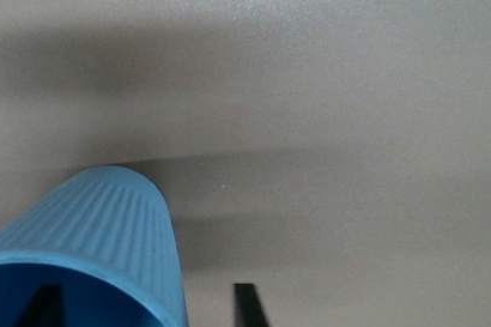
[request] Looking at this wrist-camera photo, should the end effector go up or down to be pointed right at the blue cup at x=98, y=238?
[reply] up
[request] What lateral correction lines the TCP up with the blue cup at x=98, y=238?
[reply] 1.2 centimeters to the left
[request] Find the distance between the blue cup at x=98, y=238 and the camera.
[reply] 13.4 centimeters
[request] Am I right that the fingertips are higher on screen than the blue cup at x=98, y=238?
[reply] no
